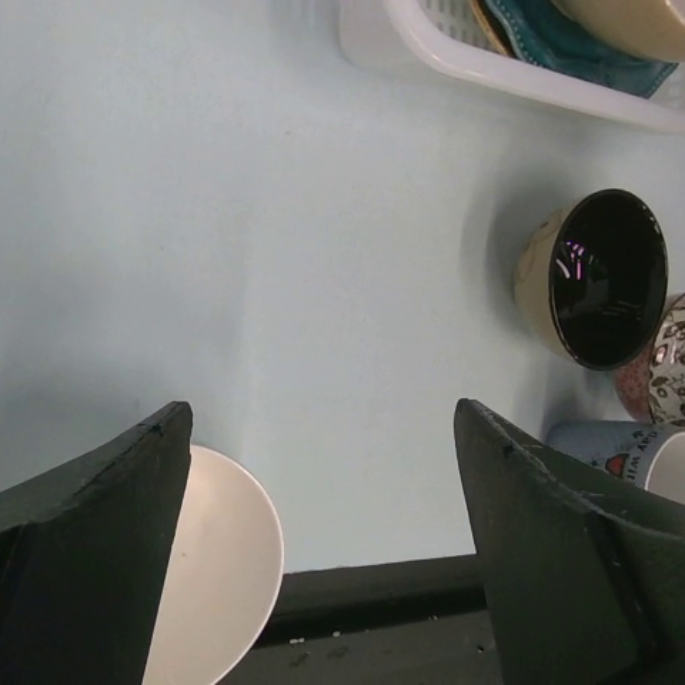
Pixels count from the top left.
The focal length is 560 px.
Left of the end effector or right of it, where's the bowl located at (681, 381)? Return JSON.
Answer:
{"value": "right"}
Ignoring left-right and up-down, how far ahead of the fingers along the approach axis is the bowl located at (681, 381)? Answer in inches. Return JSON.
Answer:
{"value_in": 7.2}
